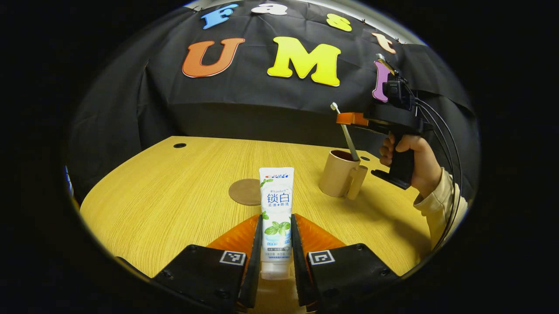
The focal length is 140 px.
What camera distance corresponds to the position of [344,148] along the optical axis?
686 mm

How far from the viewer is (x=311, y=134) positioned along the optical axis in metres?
0.633

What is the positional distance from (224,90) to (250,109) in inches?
6.02

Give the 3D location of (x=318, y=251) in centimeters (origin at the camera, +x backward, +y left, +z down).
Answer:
(-6.7, -2.5, 6.5)

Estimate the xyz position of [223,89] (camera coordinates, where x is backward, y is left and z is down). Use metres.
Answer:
(-0.486, 0.228, -0.337)

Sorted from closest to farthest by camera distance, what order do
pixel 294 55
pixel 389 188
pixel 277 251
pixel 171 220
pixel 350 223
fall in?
pixel 277 251
pixel 171 220
pixel 350 223
pixel 389 188
pixel 294 55

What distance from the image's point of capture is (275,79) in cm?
50.8

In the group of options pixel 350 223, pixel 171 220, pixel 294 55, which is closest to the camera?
pixel 171 220

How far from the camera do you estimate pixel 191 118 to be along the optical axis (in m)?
0.507

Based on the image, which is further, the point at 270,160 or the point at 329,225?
the point at 270,160

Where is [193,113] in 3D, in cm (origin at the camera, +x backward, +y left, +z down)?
(-49.8, 37.1, -23.4)

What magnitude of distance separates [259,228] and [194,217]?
13.7 cm

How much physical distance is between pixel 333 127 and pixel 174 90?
2.615ft

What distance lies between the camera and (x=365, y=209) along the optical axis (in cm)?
23.9

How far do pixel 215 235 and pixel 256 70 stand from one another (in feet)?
2.114

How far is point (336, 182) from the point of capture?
0.862ft

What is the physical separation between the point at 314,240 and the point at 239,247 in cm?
5.7

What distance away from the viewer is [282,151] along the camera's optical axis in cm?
51.0

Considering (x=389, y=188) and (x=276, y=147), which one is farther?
(x=276, y=147)

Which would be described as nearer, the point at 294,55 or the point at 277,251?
the point at 277,251

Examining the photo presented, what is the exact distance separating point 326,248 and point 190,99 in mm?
684

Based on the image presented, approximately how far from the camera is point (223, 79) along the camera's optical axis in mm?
467

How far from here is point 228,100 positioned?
0.508 metres
